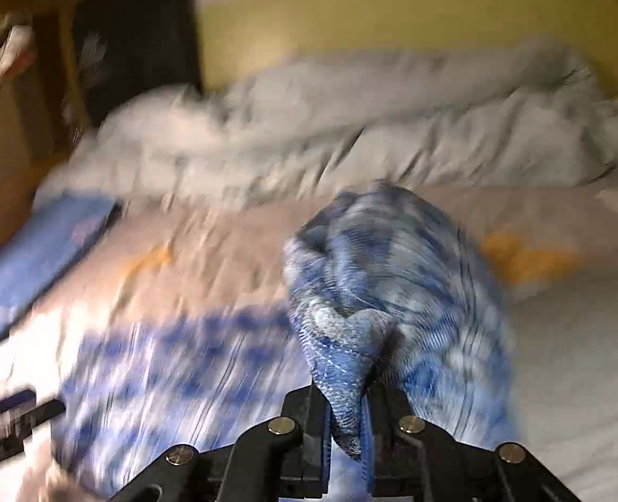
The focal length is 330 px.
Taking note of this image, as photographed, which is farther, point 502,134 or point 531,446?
point 502,134

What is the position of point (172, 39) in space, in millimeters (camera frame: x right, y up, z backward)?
(-441, 669, -815)

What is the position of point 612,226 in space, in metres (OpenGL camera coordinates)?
(0.464, 0.050, -0.344)

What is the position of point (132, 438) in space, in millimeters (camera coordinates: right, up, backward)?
(-152, -150, -212)

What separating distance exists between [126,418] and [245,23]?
102.2 centimetres

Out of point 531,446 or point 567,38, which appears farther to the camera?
point 567,38

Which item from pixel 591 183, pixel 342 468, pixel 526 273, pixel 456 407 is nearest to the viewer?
pixel 456 407

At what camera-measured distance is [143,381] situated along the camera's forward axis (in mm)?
266

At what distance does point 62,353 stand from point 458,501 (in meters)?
0.492

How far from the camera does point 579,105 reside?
1.611ft

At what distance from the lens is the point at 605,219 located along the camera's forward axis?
0.365m

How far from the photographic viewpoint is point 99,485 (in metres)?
0.174

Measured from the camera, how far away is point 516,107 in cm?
50.1

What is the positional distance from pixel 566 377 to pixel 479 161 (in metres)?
0.435

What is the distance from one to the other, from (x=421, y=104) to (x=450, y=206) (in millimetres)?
218

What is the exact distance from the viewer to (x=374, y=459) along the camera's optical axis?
6.5 centimetres

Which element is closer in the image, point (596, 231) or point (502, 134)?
point (596, 231)

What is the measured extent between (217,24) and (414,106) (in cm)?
71.7

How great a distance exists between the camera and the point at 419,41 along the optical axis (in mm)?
757

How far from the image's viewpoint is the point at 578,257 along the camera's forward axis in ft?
1.019

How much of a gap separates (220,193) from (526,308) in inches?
23.11

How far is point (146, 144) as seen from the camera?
0.706 m

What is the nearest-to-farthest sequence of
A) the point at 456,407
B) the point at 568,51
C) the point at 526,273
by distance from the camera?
the point at 456,407
the point at 526,273
the point at 568,51
